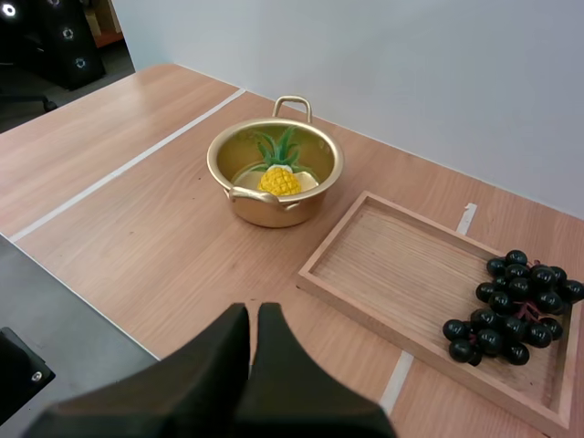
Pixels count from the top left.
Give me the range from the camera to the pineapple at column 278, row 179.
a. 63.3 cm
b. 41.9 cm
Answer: b
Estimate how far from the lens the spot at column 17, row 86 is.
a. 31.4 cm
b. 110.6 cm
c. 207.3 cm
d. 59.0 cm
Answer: c
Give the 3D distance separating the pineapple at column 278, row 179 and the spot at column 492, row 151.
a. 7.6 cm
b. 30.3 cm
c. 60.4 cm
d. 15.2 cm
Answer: b
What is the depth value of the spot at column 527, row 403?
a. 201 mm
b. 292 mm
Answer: b
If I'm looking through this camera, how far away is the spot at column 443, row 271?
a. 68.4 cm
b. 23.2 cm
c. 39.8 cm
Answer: c
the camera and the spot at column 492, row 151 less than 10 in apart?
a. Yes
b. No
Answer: b
